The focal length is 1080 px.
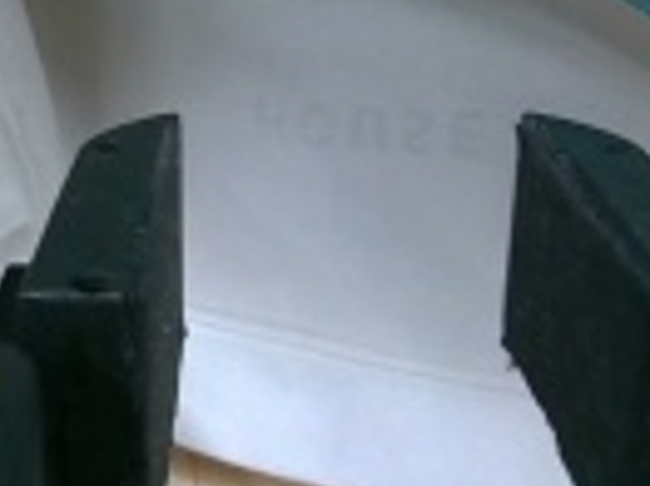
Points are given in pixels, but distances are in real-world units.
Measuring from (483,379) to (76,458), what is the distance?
146mm

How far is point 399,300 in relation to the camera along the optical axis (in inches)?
8.89

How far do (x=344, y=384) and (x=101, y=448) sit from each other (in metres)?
0.142

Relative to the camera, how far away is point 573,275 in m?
0.092

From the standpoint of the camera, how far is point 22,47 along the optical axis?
219mm

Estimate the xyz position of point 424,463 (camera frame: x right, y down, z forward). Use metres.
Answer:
(0.018, 0.040, 0.207)

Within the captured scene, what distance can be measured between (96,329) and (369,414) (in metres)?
0.143

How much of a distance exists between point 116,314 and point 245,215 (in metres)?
0.168

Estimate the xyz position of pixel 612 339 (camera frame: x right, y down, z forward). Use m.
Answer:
(0.022, 0.007, 0.084)

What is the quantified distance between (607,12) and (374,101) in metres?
0.052

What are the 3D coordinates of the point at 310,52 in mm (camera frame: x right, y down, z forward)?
(-4, -45, 248)

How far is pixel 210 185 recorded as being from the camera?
248 mm

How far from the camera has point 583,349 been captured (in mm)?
91

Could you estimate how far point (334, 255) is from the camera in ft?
0.765

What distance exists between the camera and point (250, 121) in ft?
0.823

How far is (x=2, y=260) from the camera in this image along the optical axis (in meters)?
0.214

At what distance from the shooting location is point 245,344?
22.5 cm
